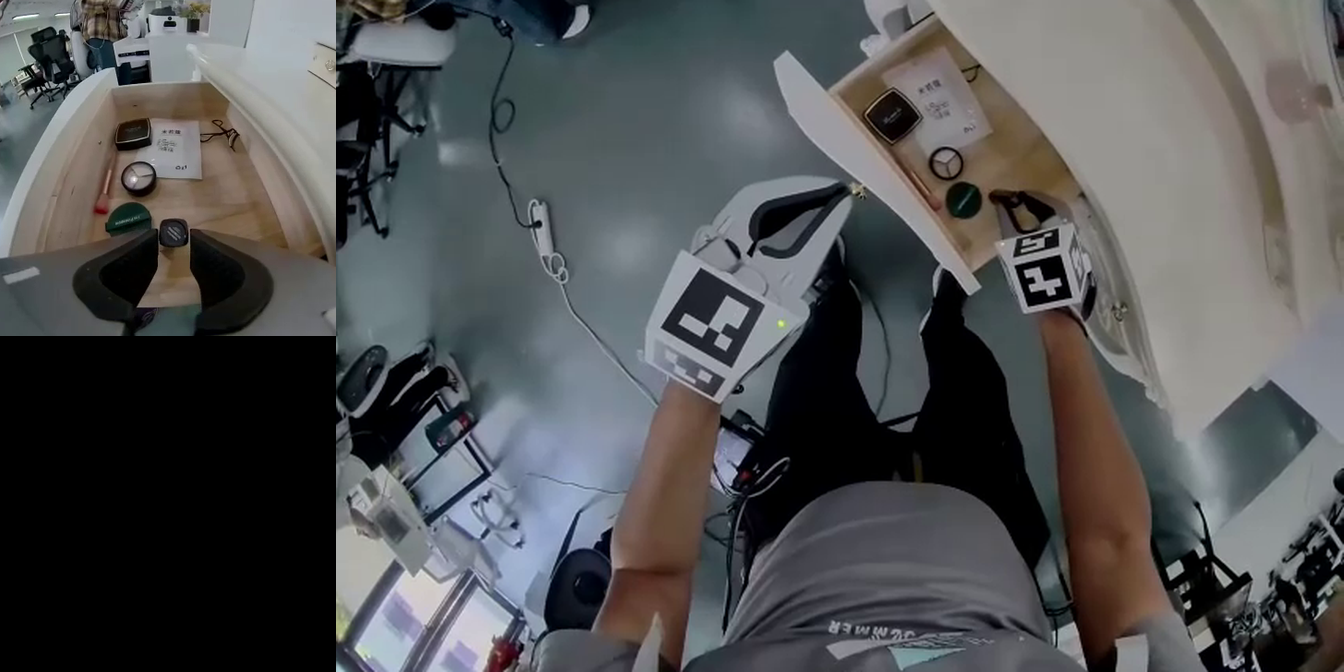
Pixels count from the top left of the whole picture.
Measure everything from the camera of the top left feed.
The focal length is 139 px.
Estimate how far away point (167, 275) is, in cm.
12.7
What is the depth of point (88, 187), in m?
0.16
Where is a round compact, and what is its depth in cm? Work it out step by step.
Location: (137, 178)
Edges: (121, 179), (156, 179)
Span in pixels = 156 - 121 = 35 px
Actual span ~ 5.0 cm
Depth = focal length * actual span / span in pixels = 139 * 5.0 / 35 = 19.9 cm
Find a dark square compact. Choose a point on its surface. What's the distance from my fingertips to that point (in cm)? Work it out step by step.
Where the fingertips would meet: pixel (166, 225), depth ~ 10.7 cm
Dark square compact: pixel (132, 133), depth ~ 24.3 cm
Forward = object depth - fingertip depth = 24.3 - 10.7 = 13.6 cm
Right of the fingertips ~ -7.0 cm
Down from the fingertips ~ -10.0 cm
Total distance = sqrt(forward**2 + right**2 + down**2) = sqrt(13.6**2 + (-7.0)**2 + (-10.0)**2) = 18.3 cm
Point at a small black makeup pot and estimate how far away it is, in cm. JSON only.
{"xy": [173, 232], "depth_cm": 9.9}
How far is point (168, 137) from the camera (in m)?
0.26
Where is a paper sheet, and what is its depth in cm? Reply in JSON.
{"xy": [177, 149], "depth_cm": 24.0}
